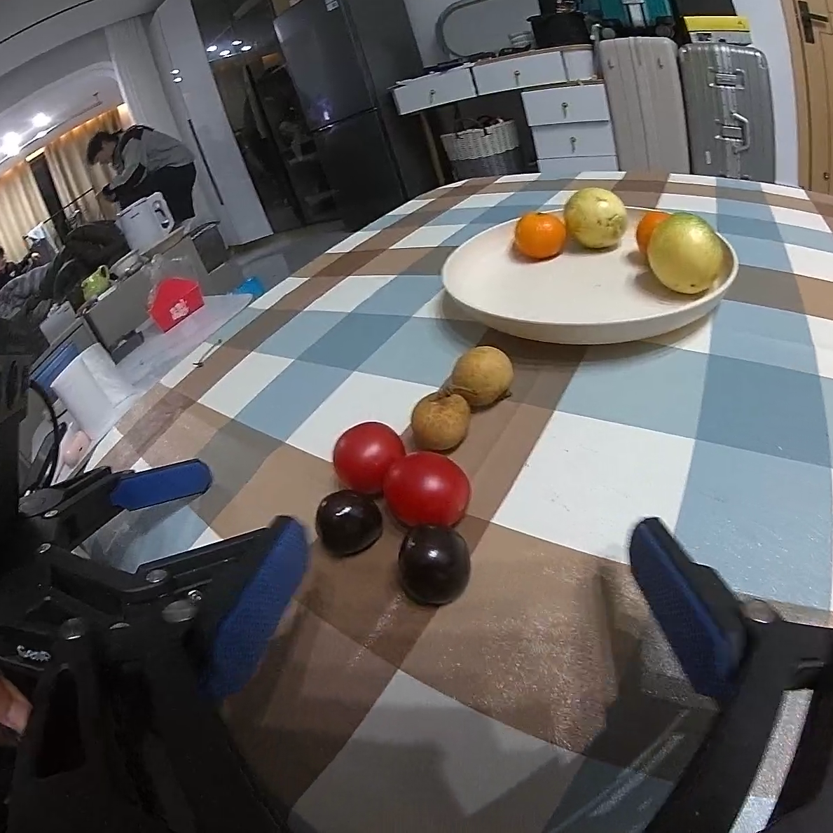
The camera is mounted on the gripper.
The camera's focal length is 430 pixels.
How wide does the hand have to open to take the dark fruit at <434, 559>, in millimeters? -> ~24 mm.
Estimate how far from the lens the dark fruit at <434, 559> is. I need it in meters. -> ~0.137 m.
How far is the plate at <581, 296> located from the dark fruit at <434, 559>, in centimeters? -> ~20.9 cm.
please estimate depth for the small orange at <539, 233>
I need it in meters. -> ~0.319 m.
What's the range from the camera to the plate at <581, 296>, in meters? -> ~0.279 m.
